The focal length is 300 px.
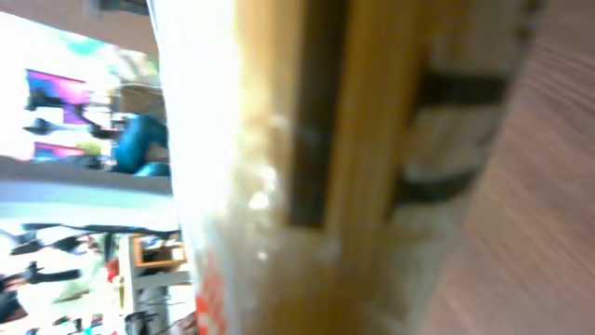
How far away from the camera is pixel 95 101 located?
2188 mm

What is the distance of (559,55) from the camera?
0.227 m

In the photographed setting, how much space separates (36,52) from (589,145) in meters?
2.822

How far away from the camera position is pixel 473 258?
0.264 metres

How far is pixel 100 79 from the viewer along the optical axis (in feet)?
7.141

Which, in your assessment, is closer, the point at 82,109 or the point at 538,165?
the point at 538,165

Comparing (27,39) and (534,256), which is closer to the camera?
(534,256)

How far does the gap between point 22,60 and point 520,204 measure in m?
2.828

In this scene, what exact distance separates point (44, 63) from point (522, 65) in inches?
107.76

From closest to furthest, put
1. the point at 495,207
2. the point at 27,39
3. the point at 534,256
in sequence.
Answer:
the point at 534,256, the point at 495,207, the point at 27,39

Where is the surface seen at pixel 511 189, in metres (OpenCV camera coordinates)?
(0.178, 0.019, 0.245)

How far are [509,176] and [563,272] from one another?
0.077 m

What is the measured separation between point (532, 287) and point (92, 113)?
2614 millimetres

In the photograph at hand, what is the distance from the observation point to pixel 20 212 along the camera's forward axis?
304 mm

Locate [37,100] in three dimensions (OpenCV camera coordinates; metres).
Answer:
(-1.799, -0.458, 2.089)

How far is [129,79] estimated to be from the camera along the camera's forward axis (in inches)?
85.08

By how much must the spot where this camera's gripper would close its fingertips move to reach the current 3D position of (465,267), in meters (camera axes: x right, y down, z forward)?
(0.153, 0.056, 0.174)

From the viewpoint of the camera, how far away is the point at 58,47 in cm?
208.7

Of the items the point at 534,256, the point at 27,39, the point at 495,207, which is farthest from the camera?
the point at 27,39

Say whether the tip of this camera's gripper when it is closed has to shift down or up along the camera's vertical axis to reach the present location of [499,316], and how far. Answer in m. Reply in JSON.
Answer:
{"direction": "down", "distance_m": 0.089}

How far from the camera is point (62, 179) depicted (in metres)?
0.326

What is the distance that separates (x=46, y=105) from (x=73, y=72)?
0.305 m

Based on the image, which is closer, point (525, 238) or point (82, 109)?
point (525, 238)

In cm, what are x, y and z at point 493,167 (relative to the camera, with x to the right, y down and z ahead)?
(17.0, 0.0, 25.7)

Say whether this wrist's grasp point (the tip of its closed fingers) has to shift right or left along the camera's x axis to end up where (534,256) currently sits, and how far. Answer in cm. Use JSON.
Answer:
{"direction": "right", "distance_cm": 18.5}

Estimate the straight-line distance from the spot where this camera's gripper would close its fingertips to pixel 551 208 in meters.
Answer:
0.233

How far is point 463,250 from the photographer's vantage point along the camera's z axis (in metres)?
0.271
